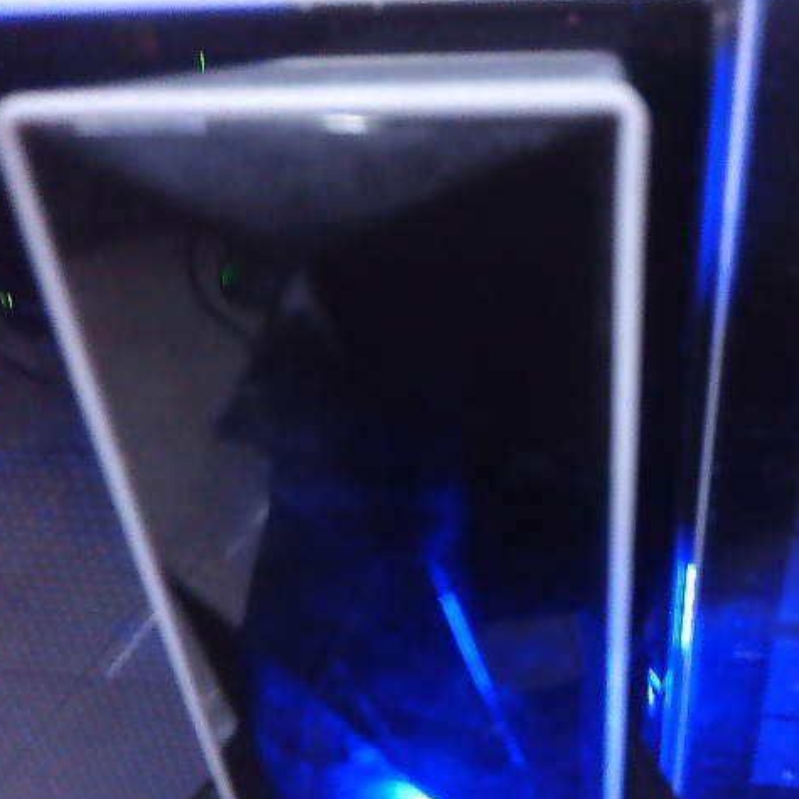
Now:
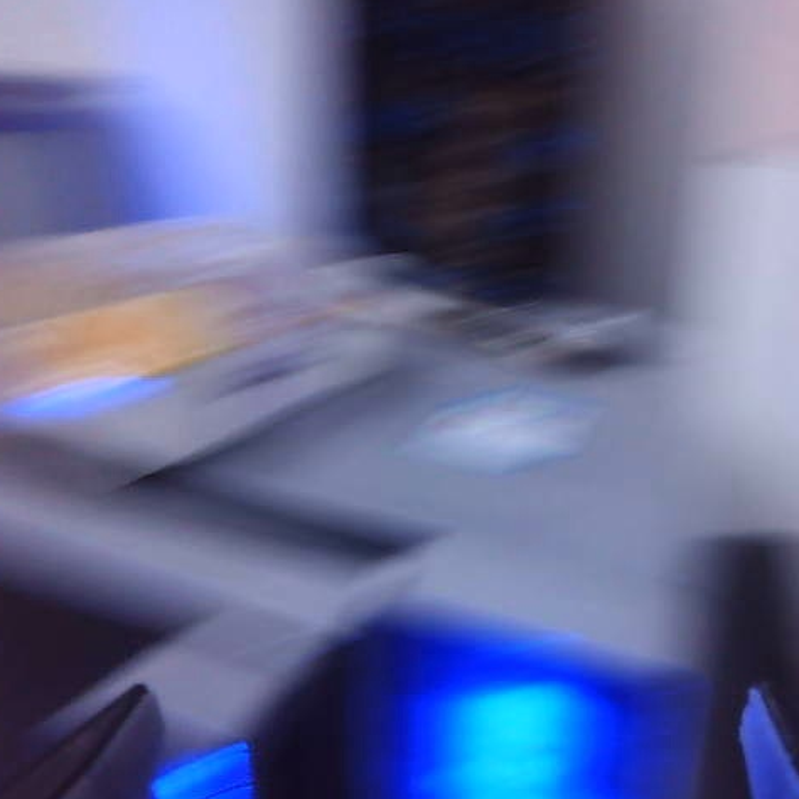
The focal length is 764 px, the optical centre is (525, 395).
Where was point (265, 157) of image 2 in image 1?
out of view
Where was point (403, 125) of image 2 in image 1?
out of view
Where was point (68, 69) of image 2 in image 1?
out of view
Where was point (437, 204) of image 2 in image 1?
out of view
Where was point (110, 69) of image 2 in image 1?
out of view
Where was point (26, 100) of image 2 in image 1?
out of view
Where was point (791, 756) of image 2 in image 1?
on the gripper
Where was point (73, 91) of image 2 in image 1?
out of view
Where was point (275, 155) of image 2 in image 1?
out of view
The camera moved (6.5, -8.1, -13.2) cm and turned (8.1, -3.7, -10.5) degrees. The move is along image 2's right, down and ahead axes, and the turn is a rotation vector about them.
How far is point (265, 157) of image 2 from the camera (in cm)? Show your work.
Match in image 1: out of view, so can't triangulate
Depth ≈ 80.9 cm
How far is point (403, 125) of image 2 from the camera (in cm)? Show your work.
Match in image 1: out of view, so can't triangulate
Depth ≈ 66.0 cm
